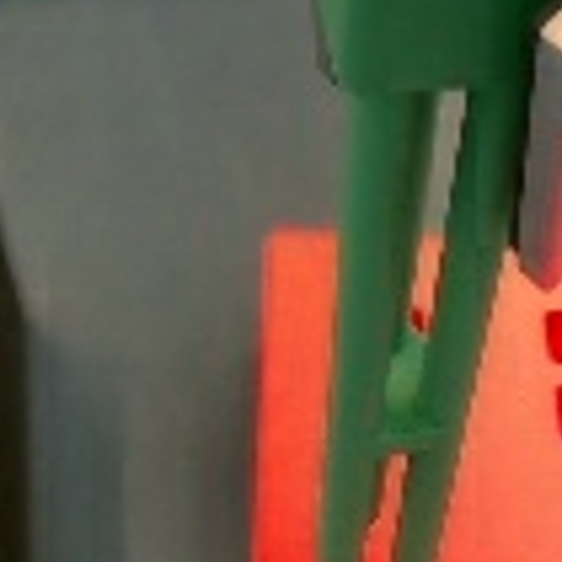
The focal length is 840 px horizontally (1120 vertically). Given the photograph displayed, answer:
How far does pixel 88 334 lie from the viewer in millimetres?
360

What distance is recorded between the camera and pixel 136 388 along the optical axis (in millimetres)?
347

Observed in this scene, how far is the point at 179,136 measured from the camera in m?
0.414

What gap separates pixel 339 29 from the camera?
0.118m

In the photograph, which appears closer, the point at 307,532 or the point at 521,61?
the point at 521,61

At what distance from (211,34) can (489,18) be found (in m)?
0.349

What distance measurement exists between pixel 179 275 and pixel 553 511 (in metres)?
0.182

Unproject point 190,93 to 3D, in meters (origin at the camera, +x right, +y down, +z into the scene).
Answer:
(-0.044, -0.070, 0.429)

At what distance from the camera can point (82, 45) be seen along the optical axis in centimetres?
44.5

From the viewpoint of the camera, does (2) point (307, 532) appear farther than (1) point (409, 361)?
Yes

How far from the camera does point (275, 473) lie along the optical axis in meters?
0.270

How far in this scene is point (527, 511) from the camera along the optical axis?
0.855 ft

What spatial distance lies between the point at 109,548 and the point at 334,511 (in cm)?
15.3

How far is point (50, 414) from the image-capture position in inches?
13.45

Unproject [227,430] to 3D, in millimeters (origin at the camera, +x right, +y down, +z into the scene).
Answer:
(-20, 44, 336)

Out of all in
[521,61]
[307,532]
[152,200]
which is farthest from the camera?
[152,200]

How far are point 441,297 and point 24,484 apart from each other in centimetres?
21.0

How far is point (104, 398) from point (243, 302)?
0.064 meters

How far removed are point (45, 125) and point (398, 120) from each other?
1.043 feet

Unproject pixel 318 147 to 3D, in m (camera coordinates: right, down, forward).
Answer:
(0.019, -0.049, 0.411)

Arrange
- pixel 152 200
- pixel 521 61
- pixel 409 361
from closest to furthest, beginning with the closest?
1. pixel 521 61
2. pixel 409 361
3. pixel 152 200

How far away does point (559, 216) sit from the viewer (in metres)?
0.122
